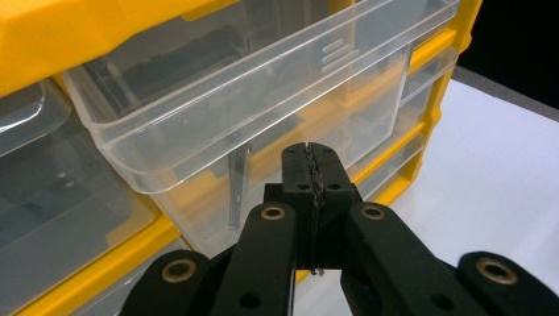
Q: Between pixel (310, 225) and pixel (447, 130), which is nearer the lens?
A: Pixel (310, 225).
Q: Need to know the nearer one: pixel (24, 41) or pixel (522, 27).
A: Looks like pixel (24, 41).
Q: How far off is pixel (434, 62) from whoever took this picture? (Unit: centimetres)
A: The depth is 22.5 centimetres.
